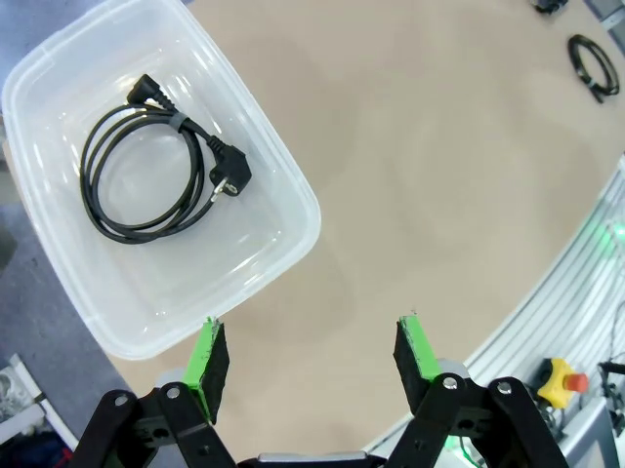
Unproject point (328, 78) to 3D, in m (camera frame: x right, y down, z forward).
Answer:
(0.022, -0.201, 0.408)

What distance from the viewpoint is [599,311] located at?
2.017 ft

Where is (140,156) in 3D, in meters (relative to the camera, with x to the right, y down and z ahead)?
(-0.190, -0.094, 0.356)

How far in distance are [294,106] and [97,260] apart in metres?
0.28

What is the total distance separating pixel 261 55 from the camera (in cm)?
39.9

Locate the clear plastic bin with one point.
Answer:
(303, 211)

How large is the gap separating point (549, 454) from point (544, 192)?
48.9 cm

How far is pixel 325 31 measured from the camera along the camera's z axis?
0.41m

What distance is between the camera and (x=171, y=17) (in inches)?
11.33

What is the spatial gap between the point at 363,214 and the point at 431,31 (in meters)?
0.31

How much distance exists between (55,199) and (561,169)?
26.18 inches

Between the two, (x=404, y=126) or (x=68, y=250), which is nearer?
(x=68, y=250)

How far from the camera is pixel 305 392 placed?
1.205 ft

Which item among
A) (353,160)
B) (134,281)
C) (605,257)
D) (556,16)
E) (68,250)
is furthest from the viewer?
(605,257)

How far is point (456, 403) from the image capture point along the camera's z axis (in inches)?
3.51

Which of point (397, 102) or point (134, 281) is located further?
point (397, 102)

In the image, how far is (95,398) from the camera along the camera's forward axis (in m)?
1.11

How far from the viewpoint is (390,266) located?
1.296 feet
